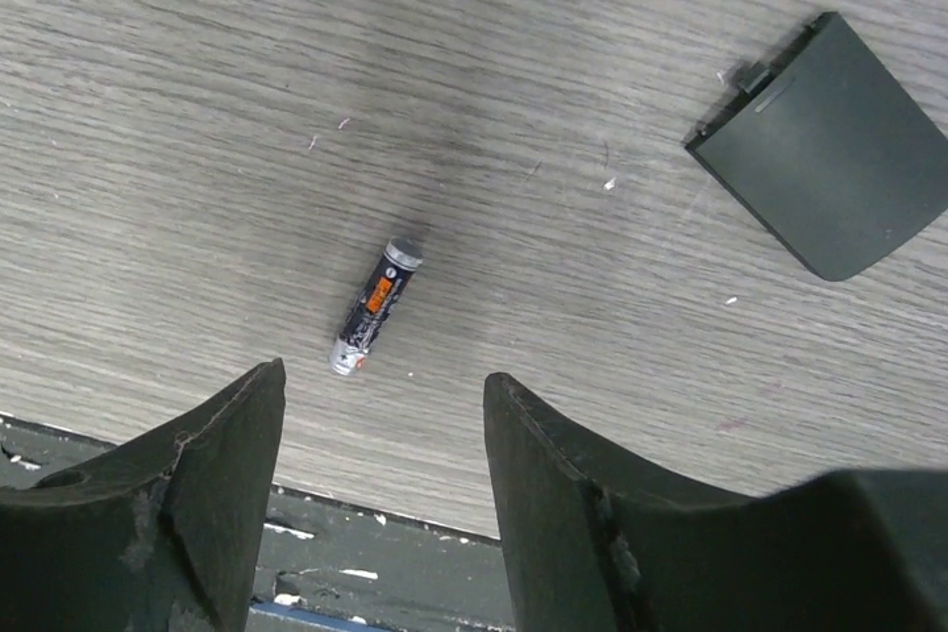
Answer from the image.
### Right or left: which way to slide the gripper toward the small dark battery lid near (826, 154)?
Right

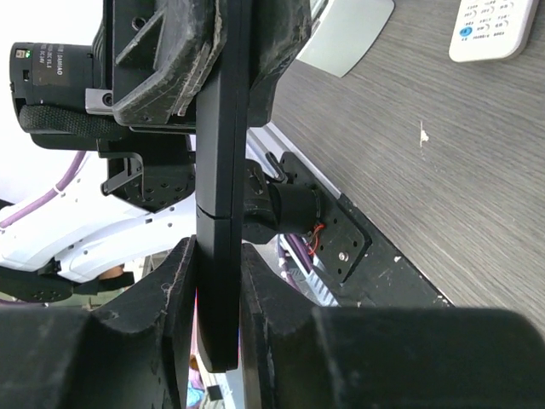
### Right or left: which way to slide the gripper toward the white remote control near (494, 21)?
Right

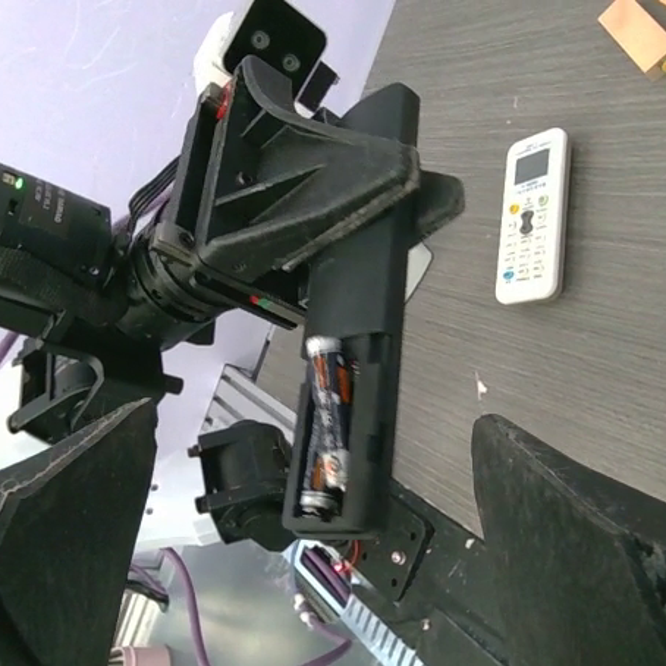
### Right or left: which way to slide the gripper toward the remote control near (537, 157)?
Right

